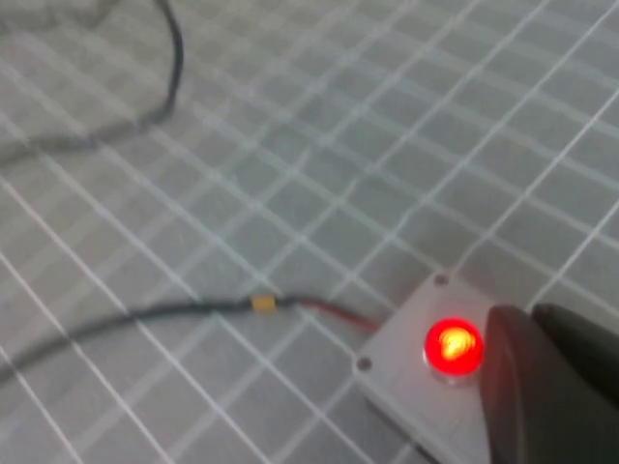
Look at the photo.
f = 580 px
i need the depth for the spot at 387,282
14.9 inches
Checking: how far is the spot at 94,239 from my camera right now?
17.9 inches
Nearer to camera: the spot at 103,446, or the spot at 404,364?
The spot at 404,364
Let me know the depth of the spot at 87,435.
14.4 inches
How far is the spot at 295,439 from where the picture was taken?
13.3 inches
From where this photo was taken, how far away is the spot at 142,347?
15.4 inches
